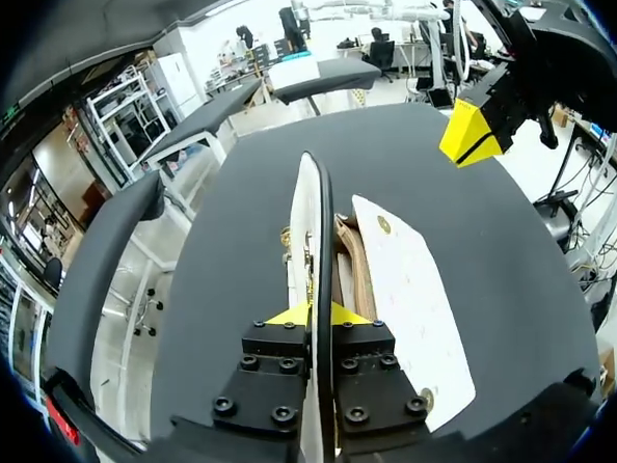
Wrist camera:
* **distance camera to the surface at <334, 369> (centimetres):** 6.9
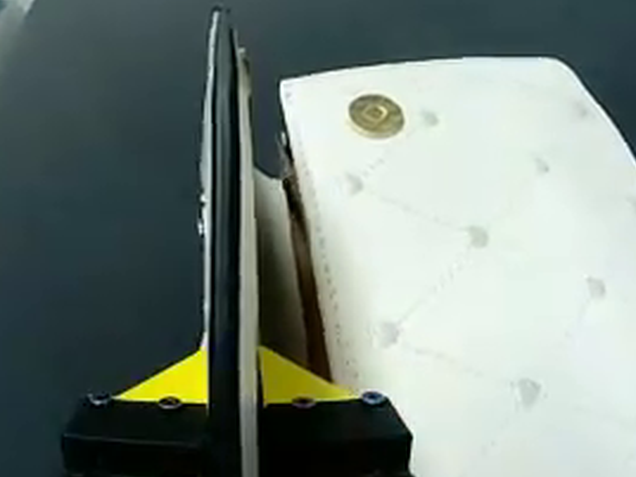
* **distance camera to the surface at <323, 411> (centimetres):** 8.7
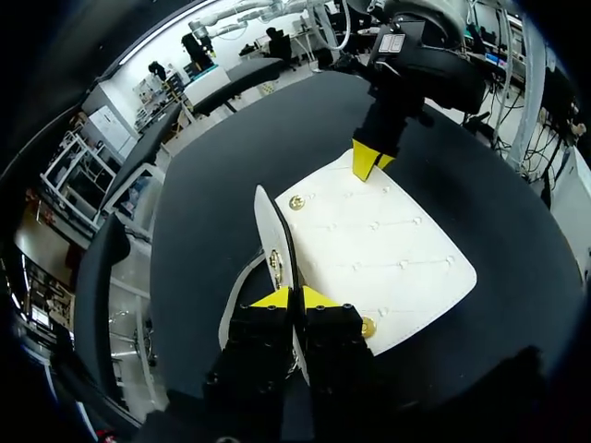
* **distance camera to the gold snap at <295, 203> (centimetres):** 21.2
